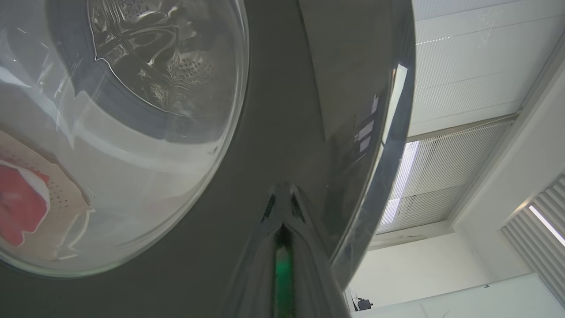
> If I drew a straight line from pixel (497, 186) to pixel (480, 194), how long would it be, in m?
0.207 m
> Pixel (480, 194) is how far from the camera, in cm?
202.0 cm
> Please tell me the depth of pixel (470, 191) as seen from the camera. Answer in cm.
210.8 cm
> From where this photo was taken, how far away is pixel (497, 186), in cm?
184.3 cm
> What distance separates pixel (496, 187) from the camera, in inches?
73.2 in
